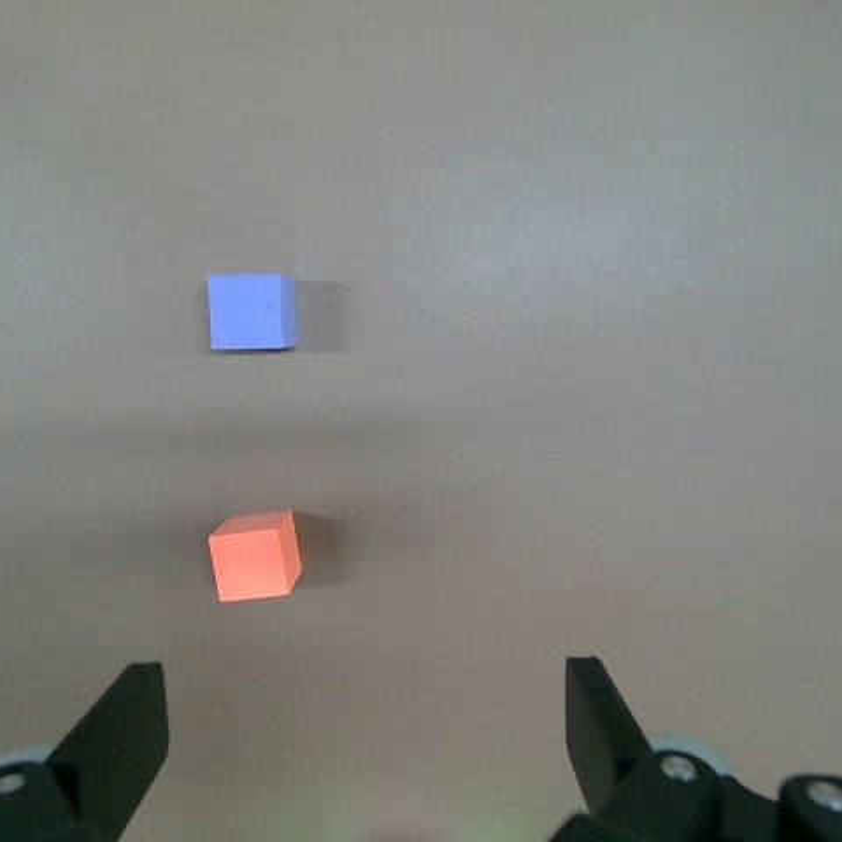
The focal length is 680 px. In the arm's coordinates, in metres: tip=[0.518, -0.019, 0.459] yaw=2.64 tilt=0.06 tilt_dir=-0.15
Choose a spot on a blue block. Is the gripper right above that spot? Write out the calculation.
Blue block: pixel (253, 307)
Spot straight below the gripper: (425, 419)
Error right in the picture ≈ -0.136 m
Error up in the picture ≈ 0.100 m
Picture right, in the arm's axes = (cos(yaw), sin(yaw)) = (cos(2.64), sin(2.64)) = (-0.877, 0.481)
Picture up, in the arm's axes = (-sin(yaw), cos(yaw)) = (-0.481, -0.877)
Move = error right × picture right + error up × picture up = -0.136 × (-0.877, 0.481) + 0.100 × (-0.481, -0.877) = (0.071, -0.153) m
Target = tip + move = (0.518, -0.019) + (0.071, -0.153) = (0.589, -0.172) m
Length of the move = √(0.071² + (-0.153)²) = 0.169 m
Lined up (within 0.02 m)? 0.169 ≥ 0.02, so no
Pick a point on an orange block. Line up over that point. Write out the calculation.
Orange block: pixel (256, 560)
Spot straight below the gripper: (425, 419)
Error right in the picture ≈ -0.143 m
Error up in the picture ≈ -0.114 m
Picture right, in the arm's axes = (cos(yaw), sin(yaw)) = (cos(2.64), sin(2.64)) = (-0.877, 0.481)
Picture up, in the arm's axes = (-sin(yaw), cos(yaw)) = (-0.481, -0.877)
Move = error right × picture right + error up × picture up = -0.143 × (-0.877, 0.481) + (-0.114) × (-0.481, -0.877) = (0.180, 0.031) m
Target = tip + move = (0.518, -0.019) + (0.180, 0.031) = (0.698, 0.012) m
Length of the move = √(0.180² + 0.031²) = 0.183 m
Lined up before the move (within 0.02 m)? 0.183 ≥ 0.02, so no
